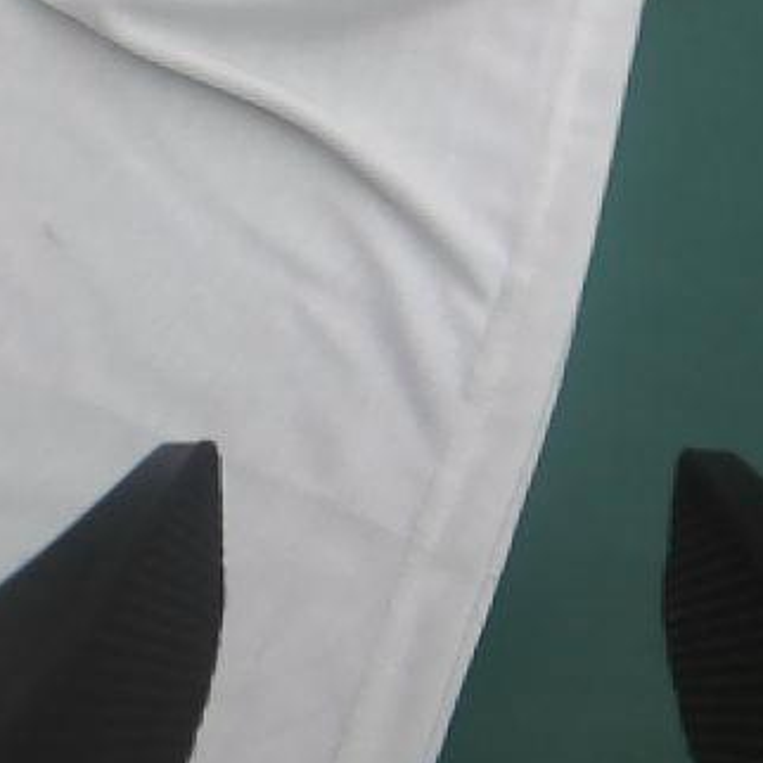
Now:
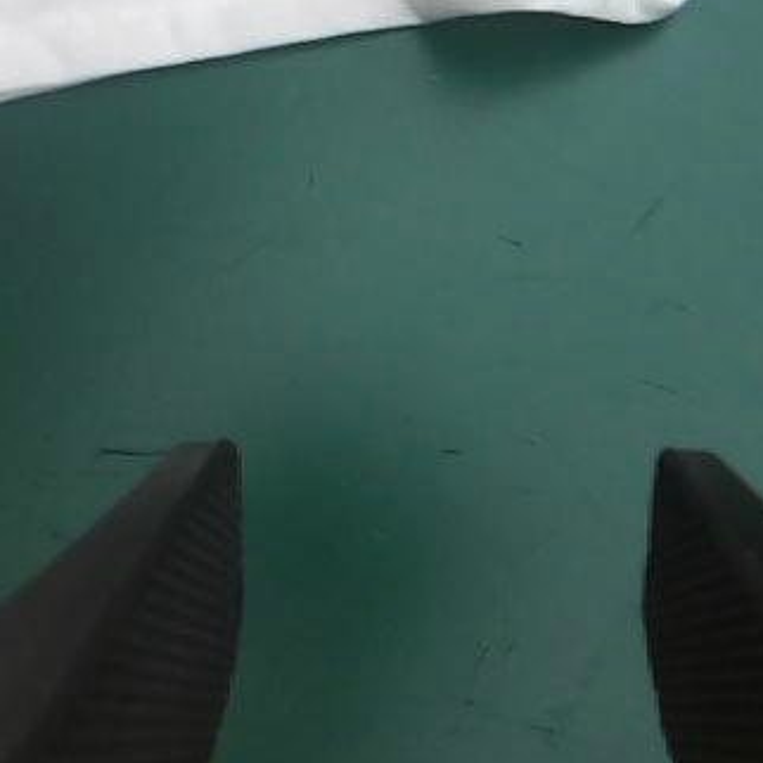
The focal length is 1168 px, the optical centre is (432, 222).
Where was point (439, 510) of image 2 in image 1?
hidden
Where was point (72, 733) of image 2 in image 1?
on the gripper
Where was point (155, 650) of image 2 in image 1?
on the gripper
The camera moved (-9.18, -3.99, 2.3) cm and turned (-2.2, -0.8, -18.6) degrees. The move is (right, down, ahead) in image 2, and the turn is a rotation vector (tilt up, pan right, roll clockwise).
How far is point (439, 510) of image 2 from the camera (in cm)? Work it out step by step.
In image 1: hidden, so can't triangulate
Estimated depth ≈ 28.8 cm
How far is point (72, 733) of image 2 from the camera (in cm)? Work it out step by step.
In image 1: it moves with the camera, so can't triangulate
Estimated depth ≈ 7.1 cm
